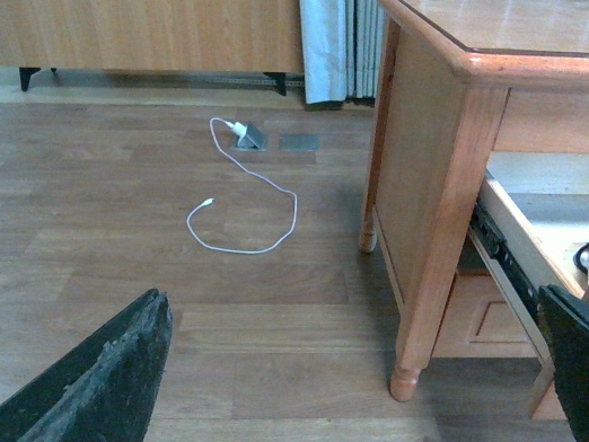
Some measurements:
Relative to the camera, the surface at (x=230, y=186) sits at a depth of 121.6cm.
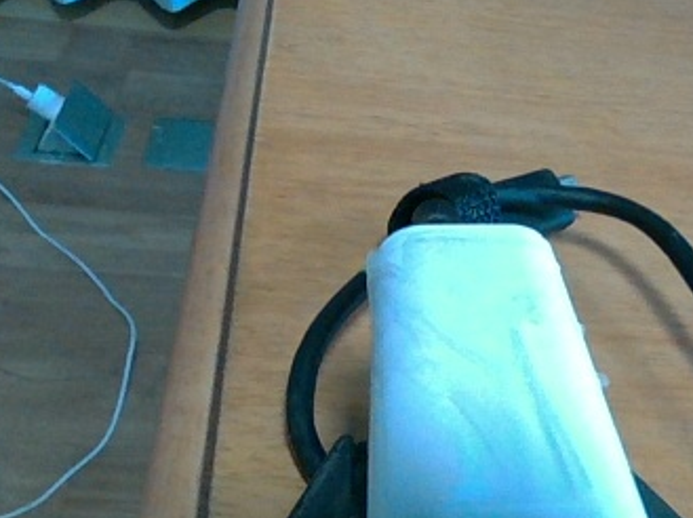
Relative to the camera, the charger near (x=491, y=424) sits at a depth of 7.7cm.
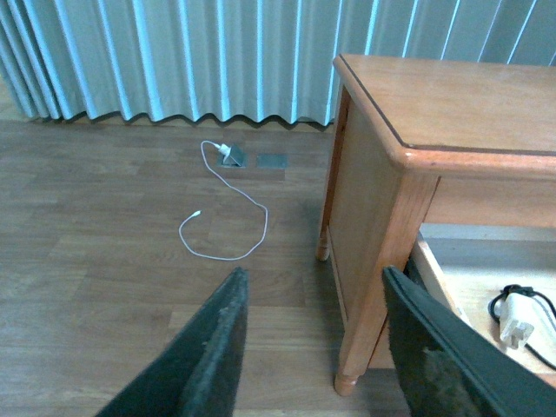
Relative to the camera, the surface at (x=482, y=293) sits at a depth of 45.0cm.
